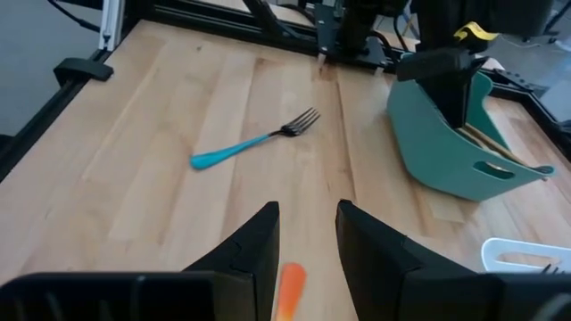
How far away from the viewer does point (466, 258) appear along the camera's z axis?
30.3 cm

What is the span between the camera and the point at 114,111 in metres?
0.332

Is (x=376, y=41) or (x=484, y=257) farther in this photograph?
(x=376, y=41)

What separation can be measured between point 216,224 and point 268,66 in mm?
287

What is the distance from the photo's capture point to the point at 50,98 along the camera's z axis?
12.79 inches

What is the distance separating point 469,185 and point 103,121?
16.40 inches

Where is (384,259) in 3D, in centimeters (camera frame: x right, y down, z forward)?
(2.4, 2.3, 6.8)

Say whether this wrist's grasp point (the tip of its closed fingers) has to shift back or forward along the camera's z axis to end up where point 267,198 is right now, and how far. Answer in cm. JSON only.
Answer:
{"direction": "forward", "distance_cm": 19.0}

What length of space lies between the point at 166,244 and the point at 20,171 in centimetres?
15.3

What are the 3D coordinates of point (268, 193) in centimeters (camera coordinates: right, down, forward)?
(-1.6, 3.3, 30.3)

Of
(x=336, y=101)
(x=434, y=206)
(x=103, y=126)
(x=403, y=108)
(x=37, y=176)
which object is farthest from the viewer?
(x=336, y=101)

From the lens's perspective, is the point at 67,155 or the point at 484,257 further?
the point at 67,155

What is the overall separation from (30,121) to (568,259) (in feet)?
1.687

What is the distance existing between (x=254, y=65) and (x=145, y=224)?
29.7cm

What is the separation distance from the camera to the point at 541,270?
0.817ft

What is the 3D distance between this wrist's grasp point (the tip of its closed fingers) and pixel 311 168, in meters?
0.231

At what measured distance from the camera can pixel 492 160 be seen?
292mm

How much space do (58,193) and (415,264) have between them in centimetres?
29.9

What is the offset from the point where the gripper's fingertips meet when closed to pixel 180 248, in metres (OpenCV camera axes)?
(-0.098, 0.056, 0.138)

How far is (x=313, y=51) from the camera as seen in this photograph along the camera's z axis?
50.4 centimetres

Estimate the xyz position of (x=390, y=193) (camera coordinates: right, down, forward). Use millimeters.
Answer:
(126, 38, 339)

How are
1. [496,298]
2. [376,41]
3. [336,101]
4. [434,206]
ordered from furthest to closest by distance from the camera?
[376,41]
[336,101]
[434,206]
[496,298]

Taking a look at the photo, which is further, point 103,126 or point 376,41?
point 376,41

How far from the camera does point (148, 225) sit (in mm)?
254

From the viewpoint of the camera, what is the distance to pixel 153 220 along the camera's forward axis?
0.258 m

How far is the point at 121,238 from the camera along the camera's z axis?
242mm

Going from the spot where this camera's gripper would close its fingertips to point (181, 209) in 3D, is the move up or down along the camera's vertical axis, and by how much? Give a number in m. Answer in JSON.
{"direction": "down", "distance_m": 0.027}
